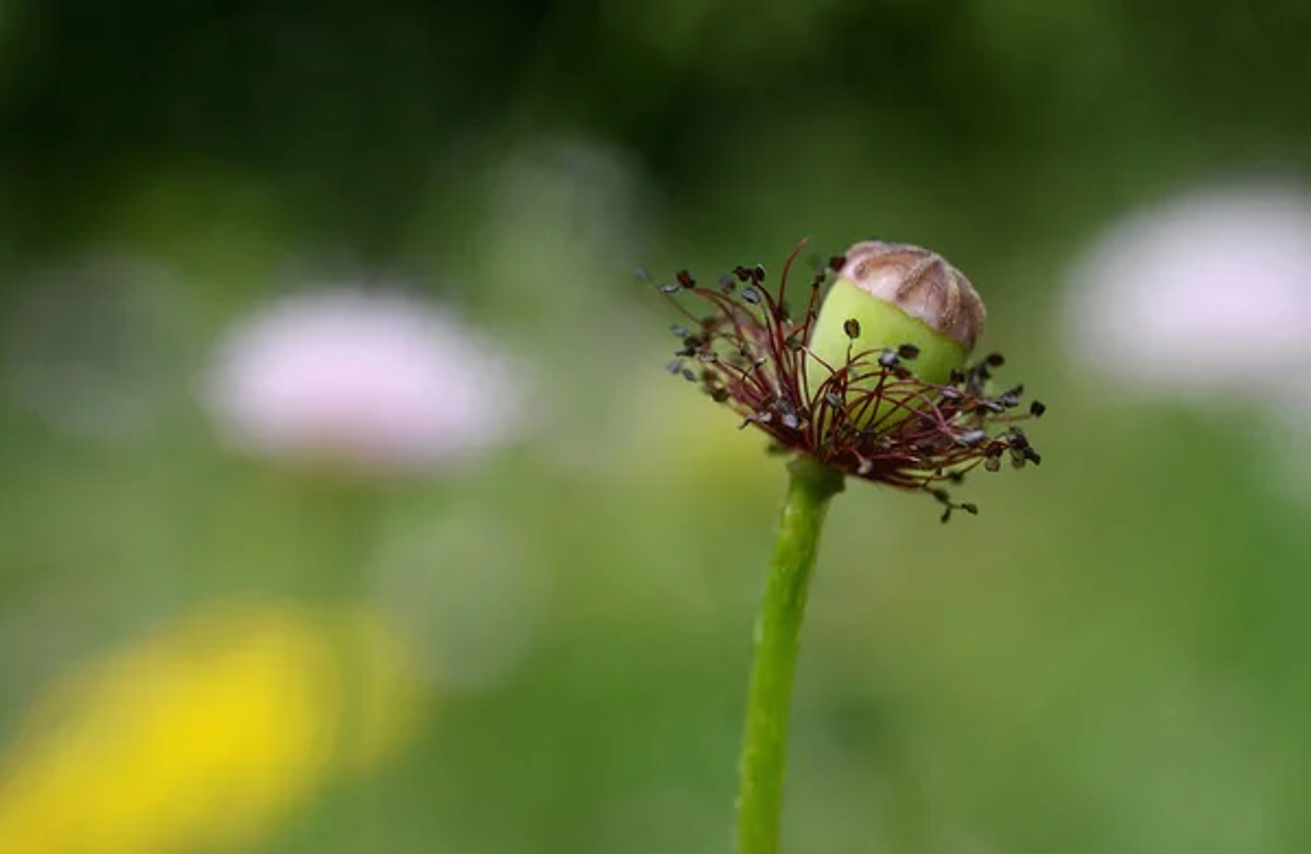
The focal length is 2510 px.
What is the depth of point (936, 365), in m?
0.135
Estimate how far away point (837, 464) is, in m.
0.141
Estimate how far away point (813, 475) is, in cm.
14.0
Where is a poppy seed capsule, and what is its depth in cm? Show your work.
Position in the image: (894, 322)
Endpoints: (807, 374), (964, 276)
Size in pixels = √((964 − 807)² + (374 − 276)²) = 185 px
Real size ≈ 1.0 cm
Depth = focal length × real size ÷ size in pixels = 2510 × 1.0 ÷ 185 = 13.6 cm
